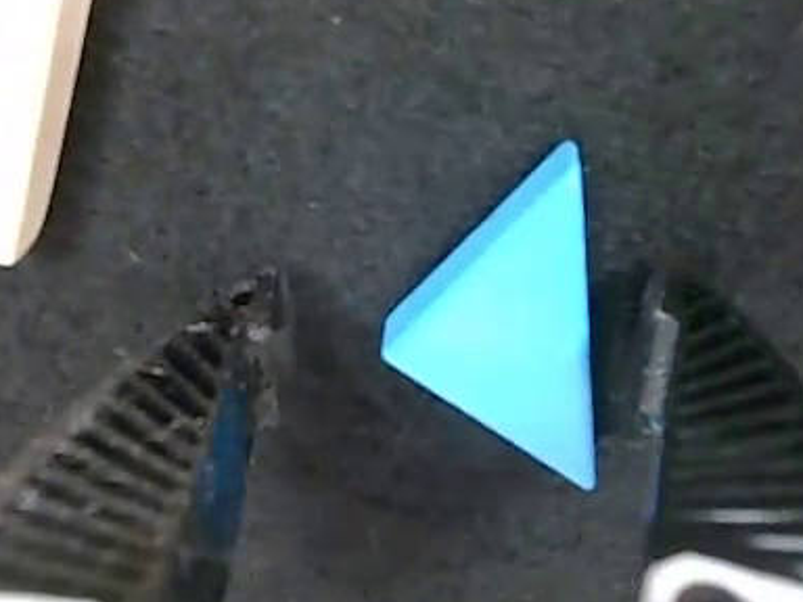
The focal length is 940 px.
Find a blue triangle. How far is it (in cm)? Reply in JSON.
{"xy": [492, 335], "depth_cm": 10.9}
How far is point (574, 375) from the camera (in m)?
0.110
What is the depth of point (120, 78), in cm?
10.6
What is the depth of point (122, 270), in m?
0.119
